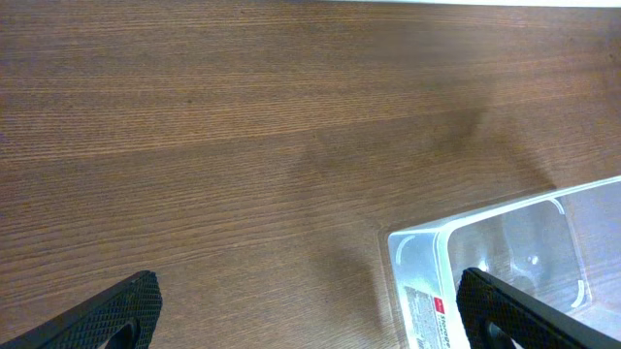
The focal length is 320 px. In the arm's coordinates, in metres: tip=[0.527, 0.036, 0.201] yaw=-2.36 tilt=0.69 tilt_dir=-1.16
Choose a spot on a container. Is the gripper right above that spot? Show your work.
Container: pixel (539, 238)
Where the gripper would land: (243, 249)
Error right in the image ≈ 0.385 m
Error up in the image ≈ 0.011 m
Image right, in the arm's axes = (cos(yaw), sin(yaw)) = (cos(-2.36), sin(-2.36)) = (-0.710, -0.704)
Image up, in the arm's axes = (-sin(yaw), cos(yaw)) = (0.704, -0.710)
Move = error right × image right + error up × image up = 0.385 × (-0.710, -0.704) + 0.011 × (0.704, -0.710) = (-0.266, -0.279) m
Goal = tip + move = (0.527, 0.036) + (-0.266, -0.279) = (0.261, -0.243) m
Distance to move = √((-0.266)² + (-0.279)²) = 0.385 m
Lined up (within 0.02 m)? 0.385 ≥ 0.02, so no
